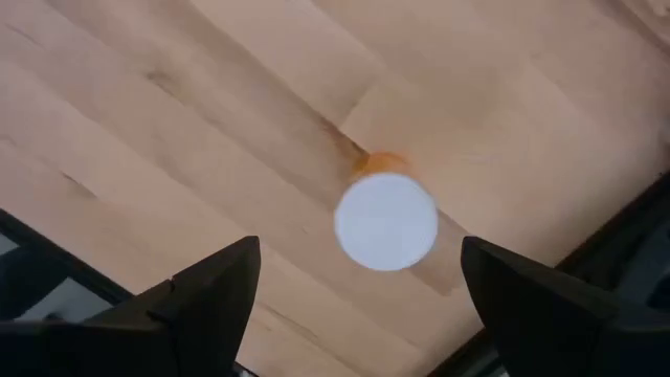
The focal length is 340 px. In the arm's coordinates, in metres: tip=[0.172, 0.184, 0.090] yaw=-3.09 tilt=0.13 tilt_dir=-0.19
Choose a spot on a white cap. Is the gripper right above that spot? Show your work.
White cap: pixel (387, 211)
Going straight down, the gripper lands at: (368, 204)
Offset right in the image ~ 0.008 m
Offset up in the image ~ -0.002 m
Image right, in the arm's axes = (cos(yaw), sin(yaw)) = (cos(-3.09), sin(-3.09)) = (-0.999, -0.052)
Image up, in the arm's axes = (-sin(yaw), cos(yaw)) = (0.052, -0.999)
Move = offset right * image right + offset up * image up = 0.008 * (-0.999, -0.052) + (-0.002) * (0.052, -0.999) = (-0.008, 0.002) m
Goal = tip + move = (0.172, 0.184) + (-0.008, 0.002) = (0.164, 0.186) m
Distance to move = sqrt((-0.008)**2 + 0.002**2) = 0.008 m
Lined up (within 0.02 m)? 0.008 < 0.02, so yes
